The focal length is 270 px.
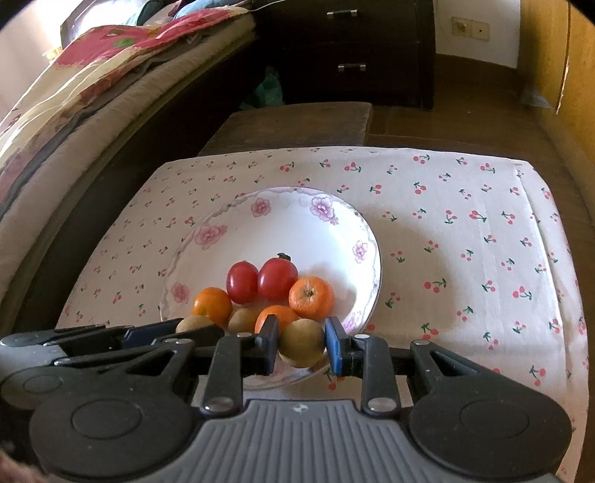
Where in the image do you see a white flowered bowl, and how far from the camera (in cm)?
(335, 237), 24.2 cm

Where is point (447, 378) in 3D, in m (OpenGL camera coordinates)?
(0.040, -0.033, -0.062)

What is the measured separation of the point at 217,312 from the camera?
0.207 meters

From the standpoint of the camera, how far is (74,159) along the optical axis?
0.306m

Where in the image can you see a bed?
(75, 103)

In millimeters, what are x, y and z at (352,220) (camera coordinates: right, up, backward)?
(44, 31, -228)

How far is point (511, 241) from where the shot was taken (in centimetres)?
20.5

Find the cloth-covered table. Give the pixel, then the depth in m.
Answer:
(465, 237), 0.222 m

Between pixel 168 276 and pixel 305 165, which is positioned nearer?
pixel 168 276

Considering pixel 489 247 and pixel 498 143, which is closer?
pixel 489 247

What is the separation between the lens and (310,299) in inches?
7.71

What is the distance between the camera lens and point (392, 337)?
0.193 metres

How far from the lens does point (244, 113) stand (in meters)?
0.487

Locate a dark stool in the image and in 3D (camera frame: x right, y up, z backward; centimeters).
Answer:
[294,122], at (-0.8, 22.1, -41.7)

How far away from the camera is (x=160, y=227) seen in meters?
0.333

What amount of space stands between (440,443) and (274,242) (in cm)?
23.4

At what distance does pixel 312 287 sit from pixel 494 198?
0.217m

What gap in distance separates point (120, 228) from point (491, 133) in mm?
1039

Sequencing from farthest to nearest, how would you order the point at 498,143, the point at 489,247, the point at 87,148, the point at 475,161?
the point at 498,143 > the point at 87,148 > the point at 475,161 > the point at 489,247

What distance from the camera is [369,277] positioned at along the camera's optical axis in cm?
19.6

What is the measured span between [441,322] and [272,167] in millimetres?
268
